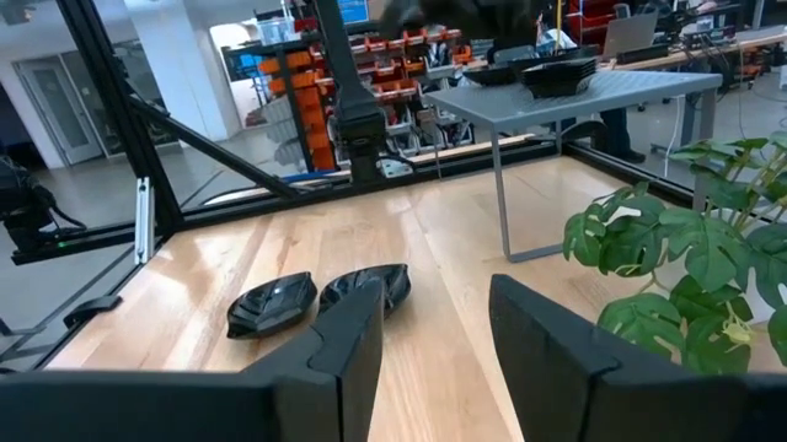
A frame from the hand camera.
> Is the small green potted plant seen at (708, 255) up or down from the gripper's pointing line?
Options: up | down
down
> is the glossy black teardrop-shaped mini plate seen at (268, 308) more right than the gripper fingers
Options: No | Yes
No
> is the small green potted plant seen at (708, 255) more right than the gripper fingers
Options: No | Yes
Yes
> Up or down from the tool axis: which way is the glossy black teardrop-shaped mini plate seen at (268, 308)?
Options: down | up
down
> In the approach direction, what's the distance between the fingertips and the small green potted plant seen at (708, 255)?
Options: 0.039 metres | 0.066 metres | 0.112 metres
0.112 metres
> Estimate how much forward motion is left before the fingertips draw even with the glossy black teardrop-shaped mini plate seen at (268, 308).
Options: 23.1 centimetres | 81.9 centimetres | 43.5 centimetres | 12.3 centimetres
23.1 centimetres
